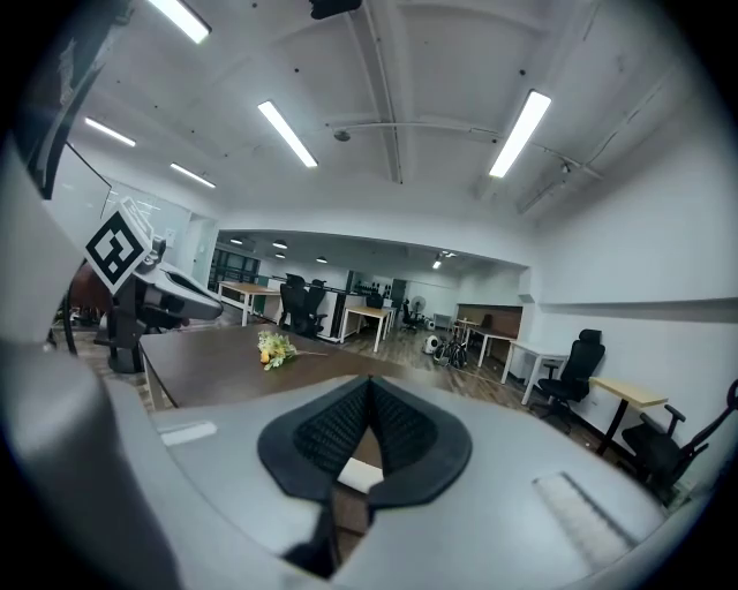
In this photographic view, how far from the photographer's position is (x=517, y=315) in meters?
2.995

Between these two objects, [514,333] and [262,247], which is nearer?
[514,333]

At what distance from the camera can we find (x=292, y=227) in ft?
11.362

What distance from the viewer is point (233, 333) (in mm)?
754

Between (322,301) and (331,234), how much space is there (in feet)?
4.348

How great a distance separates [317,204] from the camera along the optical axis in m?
3.357

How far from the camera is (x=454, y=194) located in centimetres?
287.2

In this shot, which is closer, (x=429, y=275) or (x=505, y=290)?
(x=505, y=290)

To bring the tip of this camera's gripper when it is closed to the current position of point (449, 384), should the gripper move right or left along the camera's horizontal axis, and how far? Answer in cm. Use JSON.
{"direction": "right", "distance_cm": 36.4}

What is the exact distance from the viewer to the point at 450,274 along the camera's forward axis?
17.202ft

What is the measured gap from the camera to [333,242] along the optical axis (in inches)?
196.76

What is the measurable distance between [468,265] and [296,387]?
5807 mm

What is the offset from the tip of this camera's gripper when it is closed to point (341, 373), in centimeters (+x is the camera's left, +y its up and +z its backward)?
(12.4, -29.4, -56.4)

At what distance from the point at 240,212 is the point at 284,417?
222.31 inches

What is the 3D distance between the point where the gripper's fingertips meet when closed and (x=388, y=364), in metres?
0.839

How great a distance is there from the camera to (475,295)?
501.5cm

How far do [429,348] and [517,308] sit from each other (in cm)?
208.8

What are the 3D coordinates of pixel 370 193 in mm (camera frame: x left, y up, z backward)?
(56, 1917, -3163)

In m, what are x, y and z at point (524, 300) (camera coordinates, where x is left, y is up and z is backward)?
(-2.861, -0.192, -2.693)

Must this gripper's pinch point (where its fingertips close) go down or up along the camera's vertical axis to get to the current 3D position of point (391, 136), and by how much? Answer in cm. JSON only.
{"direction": "up", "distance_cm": 223.7}

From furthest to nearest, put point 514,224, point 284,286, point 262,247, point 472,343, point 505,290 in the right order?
point 262,247
point 472,343
point 505,290
point 514,224
point 284,286

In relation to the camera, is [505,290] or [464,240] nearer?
[464,240]

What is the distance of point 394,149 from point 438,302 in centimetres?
443.6

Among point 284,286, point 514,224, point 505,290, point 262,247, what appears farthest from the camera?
point 262,247

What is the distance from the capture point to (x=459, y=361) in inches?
117.00

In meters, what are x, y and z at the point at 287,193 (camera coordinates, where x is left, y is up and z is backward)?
(2.023, 2.293, -3.540)

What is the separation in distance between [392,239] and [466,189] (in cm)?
177.6
